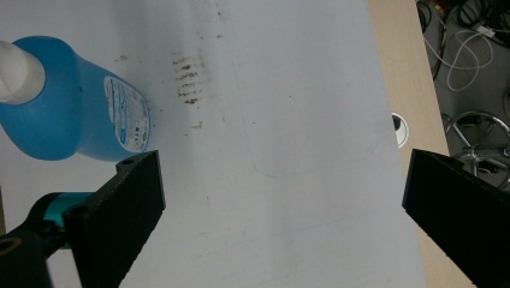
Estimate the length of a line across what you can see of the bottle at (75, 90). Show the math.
Physical size ≈ 6.8 cm
Opposite edges: (75, 53), (75, 151)
Apparent size = 151 − 53 = 98 px
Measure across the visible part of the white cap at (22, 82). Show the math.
Physical size ≈ 2.9 cm
Opposite edges: (22, 51), (22, 102)
Apparent size = 102 − 51 = 51 px
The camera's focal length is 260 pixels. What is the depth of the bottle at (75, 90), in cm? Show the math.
Depth = focal length × physical size ÷ apparent size = 260 × 6.8 ÷ 98 = 18.0 cm
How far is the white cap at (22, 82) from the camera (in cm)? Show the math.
Depth = focal length × physical size ÷ apparent size = 260 × 2.9 ÷ 51 = 14.8 cm
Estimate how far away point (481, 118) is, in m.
1.02
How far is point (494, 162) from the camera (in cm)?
98.6
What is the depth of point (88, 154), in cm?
22.5
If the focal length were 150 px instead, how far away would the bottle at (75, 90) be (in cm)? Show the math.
Depth = focal length × physical size ÷ apparent size = 150 × 6.8 ÷ 98 = 10.4 cm
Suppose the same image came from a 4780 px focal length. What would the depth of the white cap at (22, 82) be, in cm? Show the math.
Depth = focal length × physical size ÷ apparent size = 4780 × 2.9 ÷ 51 = 271.8 cm
